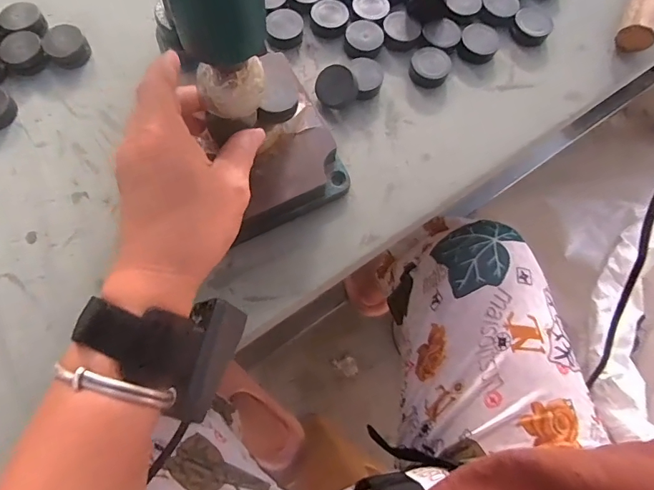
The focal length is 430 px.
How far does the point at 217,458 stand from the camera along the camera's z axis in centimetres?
38.7

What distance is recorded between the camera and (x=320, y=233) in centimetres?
31.7

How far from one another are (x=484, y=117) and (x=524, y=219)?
0.370 metres

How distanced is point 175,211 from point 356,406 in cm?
81.8

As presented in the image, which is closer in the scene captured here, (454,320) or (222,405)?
(454,320)

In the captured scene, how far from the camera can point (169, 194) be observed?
0.212 metres

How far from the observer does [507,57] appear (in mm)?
380

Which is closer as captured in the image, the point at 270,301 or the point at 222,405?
the point at 270,301

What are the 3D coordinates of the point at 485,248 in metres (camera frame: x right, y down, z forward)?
(0.142, 0.002, 0.398)

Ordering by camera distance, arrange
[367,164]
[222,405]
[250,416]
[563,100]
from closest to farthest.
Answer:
1. [367,164]
2. [563,100]
3. [222,405]
4. [250,416]

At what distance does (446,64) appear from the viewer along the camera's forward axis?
35.9 cm

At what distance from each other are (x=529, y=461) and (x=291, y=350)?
0.692m

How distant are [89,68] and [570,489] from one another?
43.5cm

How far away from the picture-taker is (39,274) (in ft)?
0.949

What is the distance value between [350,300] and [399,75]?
0.534 metres

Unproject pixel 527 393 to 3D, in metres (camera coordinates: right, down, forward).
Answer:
(0.161, 0.119, 0.367)

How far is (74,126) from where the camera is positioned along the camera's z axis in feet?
1.050

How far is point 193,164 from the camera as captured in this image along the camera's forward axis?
215 mm

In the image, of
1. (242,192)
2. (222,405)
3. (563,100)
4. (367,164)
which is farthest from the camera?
(222,405)

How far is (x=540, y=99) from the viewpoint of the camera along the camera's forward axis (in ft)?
1.225

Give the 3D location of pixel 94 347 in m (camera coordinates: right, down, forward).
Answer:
(-0.108, 0.047, 0.194)

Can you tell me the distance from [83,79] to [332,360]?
2.556 feet

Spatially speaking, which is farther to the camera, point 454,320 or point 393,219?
point 454,320
